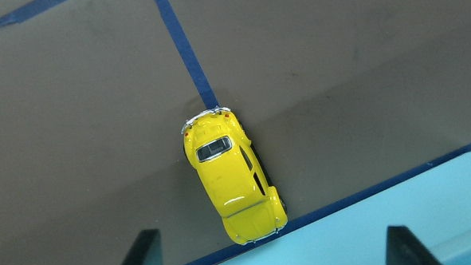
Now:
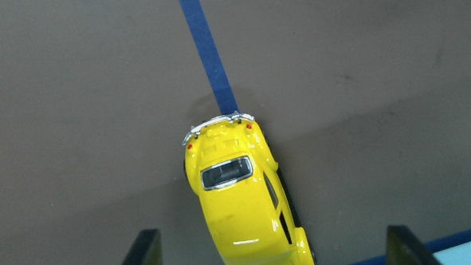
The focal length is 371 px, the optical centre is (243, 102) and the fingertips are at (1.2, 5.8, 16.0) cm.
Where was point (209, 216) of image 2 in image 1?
[205, 179]
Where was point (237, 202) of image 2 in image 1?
[222, 167]
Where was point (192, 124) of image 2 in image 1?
[187, 119]
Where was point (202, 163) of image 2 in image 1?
[196, 144]
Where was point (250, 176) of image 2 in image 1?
[230, 149]
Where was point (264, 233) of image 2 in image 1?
[243, 188]
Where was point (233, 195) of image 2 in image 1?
[219, 163]
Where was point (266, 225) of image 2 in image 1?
[244, 182]
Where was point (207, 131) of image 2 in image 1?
[198, 122]
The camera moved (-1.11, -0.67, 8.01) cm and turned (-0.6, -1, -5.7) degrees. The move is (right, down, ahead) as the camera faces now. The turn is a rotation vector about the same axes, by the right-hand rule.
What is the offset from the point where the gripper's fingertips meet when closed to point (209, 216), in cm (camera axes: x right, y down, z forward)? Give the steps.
Same point in image 1: (205, 179)
Lens distortion: small
With the camera's turn undone = (205, 179) rotated by (0.6, 1, 5.7) degrees = (204, 171)
Disparity in y = 171 − 216 = -45 px
Pixels from centre = 171 − 102 = 69 px
Depth = (focal length × move down − pixels from centre × move ahead) / disparity = (371 × (-0.67) − 69 × 8.01) / (-45) = (-248.57 − 552.69) / (-45) = -801.26 / (-45) = 17.8 cm
Right of the camera = (x − centre x) × depth / focal length = (209 − 243) × 17.8 / 371 = -1.6 cm
Down from the camera = (y − centre y) × depth / focal length = (216 − 102) × 17.8 / 371 = 5.5 cm
Offset = (right, down, depth) − fingertips = (-1.6, 5.5, 17.8) − (1.2, 5.8, 16.0) = (-2.8, -0.3, 1.8) cm
Would closing now pinch that exact spot? no
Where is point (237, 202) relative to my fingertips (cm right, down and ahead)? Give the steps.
Same point in image 1: (222, 167)
Lens distortion: small
With the camera's turn undone = (222, 167) rotated by (0.6, 1, 5.7) degrees = (222, 161)
Disparity in y = 161 − 202 = -41 px
Pixels from centre = 161 − 102 = 59 px
Depth = (focal length × move down − pixels from centre × move ahead) / disparity = (371 × (-0.67) − 59 × 8.01) / (-41) = (-248.57 − 472.59) / (-41) = -721.16 / (-41) = 17.6 cm
Right of the camera = (x − centre x) × depth / focal length = (237 − 243) × 17.6 / 371 = -0.3 cm
Down from the camera = (y − centre y) × depth / focal length = (202 − 102) × 17.6 / 371 = 4.7 cm
Offset = (right, down, depth) − fingertips = (-0.3, 4.7, 17.6) − (1.2, 5.8, 16.0) = (-1.5, -1.1, 1.6) cm
Would closing now pinch that exact spot? no
